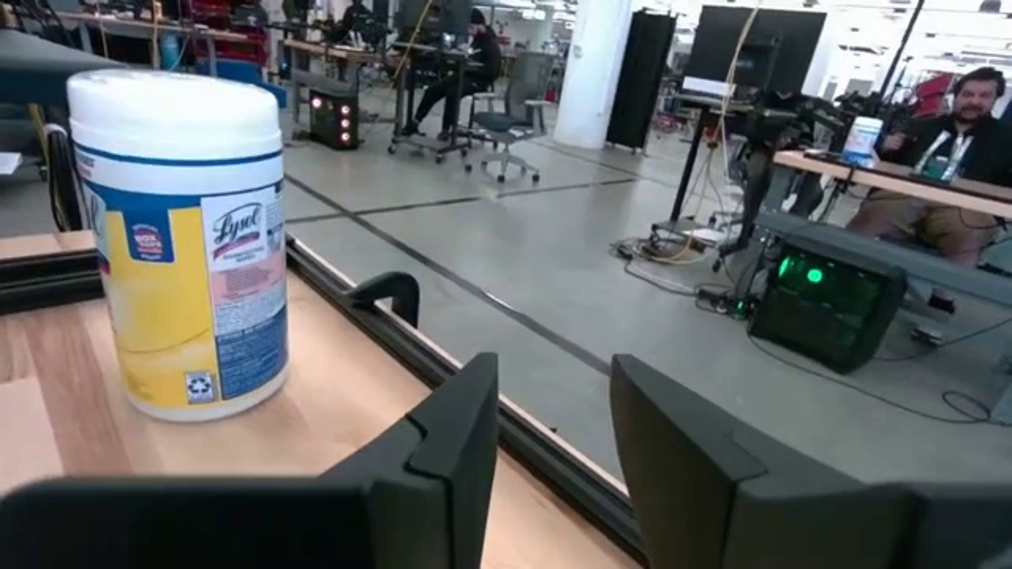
Does a leftward nudge carry the tub located at (181, 245) toward the centre or away from the centre of the image? away from the centre
Taking min over x of the image's centre point and the tub located at (181, 245), which would be picked, the object or the centre? the object
